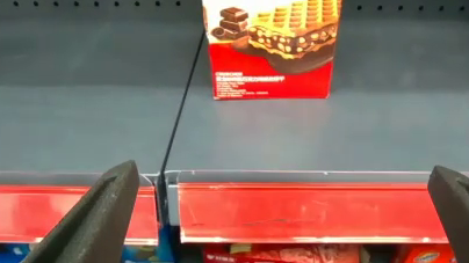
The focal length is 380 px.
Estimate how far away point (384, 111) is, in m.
0.320
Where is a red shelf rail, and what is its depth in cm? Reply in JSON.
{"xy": [295, 210], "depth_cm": 26.4}
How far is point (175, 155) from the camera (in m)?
0.276
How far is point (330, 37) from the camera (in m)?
0.299
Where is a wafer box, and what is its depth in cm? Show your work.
Pixel: (273, 36)
Edges: (208, 38), (337, 38)
Span in pixels = 337 − 208 = 129 px
Real span ≈ 10.3 cm
Distance from the camera = focal length × real span / span in pixels = 380 × 10.3 / 129 = 30.3 cm
